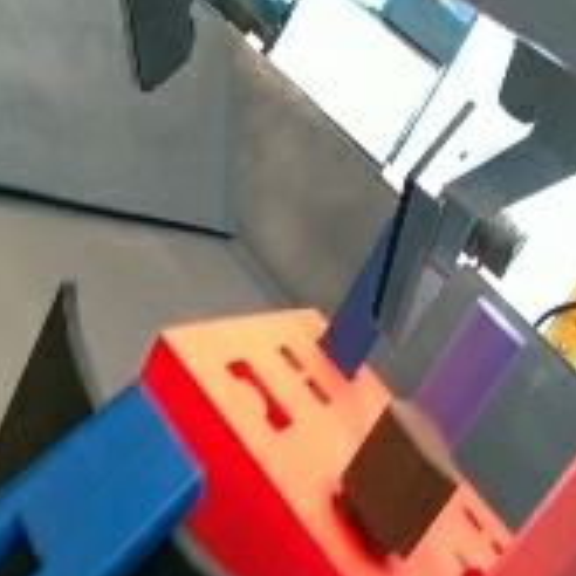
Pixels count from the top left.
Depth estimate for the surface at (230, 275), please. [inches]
About 22.2 in.
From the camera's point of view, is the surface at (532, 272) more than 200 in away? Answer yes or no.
No.
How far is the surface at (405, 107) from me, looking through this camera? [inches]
About 91.0 in.
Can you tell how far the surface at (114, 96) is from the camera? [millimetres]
About 478 mm.
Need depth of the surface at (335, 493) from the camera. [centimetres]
About 29.1 cm.
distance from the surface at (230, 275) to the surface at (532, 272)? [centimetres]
About 164.5 cm.
